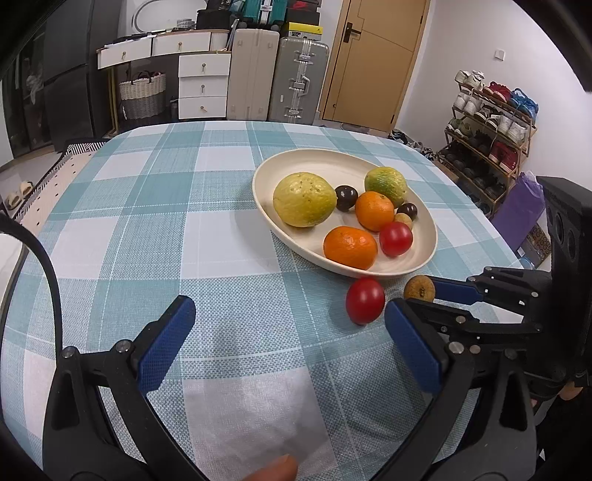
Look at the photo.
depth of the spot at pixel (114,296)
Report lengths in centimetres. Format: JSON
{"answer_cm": 14.2}

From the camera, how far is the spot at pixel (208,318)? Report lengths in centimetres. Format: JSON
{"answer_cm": 15.4}

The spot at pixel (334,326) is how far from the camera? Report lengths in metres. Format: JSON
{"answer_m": 0.167}

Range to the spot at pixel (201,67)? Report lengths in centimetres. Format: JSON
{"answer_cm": 125.1}

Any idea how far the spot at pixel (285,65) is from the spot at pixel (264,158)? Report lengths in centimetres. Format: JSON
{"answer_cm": 146.3}

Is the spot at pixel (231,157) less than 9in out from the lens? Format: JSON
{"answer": false}

